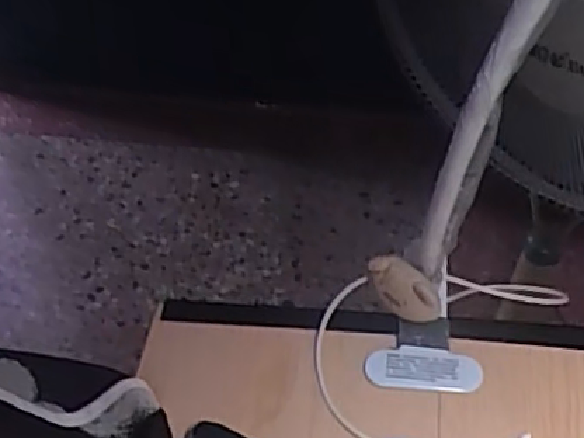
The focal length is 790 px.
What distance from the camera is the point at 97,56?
5.126ft

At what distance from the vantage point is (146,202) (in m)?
1.625

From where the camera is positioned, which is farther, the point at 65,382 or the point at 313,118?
the point at 313,118

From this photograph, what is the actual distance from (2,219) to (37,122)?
294mm

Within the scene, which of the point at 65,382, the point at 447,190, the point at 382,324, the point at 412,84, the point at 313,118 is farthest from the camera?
the point at 313,118

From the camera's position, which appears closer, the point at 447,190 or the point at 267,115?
the point at 447,190

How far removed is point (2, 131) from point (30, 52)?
0.237 metres

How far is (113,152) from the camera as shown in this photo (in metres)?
1.706

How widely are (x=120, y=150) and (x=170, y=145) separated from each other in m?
0.108

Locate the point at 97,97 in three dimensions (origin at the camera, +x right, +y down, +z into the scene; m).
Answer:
(-0.413, -0.258, 1.687)

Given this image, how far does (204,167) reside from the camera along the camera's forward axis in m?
1.659

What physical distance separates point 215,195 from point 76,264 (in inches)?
12.14

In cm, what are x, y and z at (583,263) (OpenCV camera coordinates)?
(37.4, 5.7, 102.0)

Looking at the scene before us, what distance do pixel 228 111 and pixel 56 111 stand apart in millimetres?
391

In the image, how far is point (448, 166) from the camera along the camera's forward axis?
42.5cm

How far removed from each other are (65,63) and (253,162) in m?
0.433

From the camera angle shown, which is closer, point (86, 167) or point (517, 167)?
point (517, 167)

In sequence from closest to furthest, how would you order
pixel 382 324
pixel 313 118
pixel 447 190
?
pixel 447 190
pixel 382 324
pixel 313 118

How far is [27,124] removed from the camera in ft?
5.875

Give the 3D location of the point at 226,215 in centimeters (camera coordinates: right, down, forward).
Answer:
(-13.0, -0.7, 158.2)

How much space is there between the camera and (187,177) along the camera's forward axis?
1.651 metres

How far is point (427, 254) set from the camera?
19.28 inches

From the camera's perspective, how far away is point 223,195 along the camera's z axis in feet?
5.371
